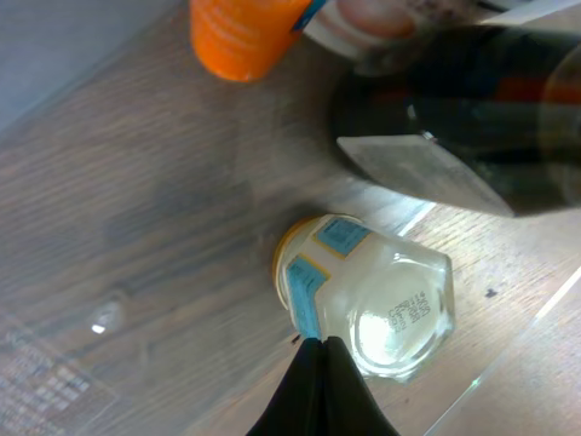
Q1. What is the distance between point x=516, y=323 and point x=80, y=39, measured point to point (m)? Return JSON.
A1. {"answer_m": 0.216}

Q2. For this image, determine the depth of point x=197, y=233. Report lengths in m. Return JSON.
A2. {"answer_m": 0.139}

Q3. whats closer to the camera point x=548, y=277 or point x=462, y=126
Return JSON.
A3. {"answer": "point x=462, y=126"}

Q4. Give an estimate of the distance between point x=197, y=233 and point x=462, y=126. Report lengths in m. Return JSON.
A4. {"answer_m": 0.094}

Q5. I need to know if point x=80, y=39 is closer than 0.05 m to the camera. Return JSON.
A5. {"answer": false}

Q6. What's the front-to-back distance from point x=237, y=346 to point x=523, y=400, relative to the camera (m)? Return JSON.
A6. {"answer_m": 0.049}

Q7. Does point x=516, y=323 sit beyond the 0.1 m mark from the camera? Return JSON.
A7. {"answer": true}

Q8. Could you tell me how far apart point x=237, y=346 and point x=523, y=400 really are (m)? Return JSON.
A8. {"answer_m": 0.161}

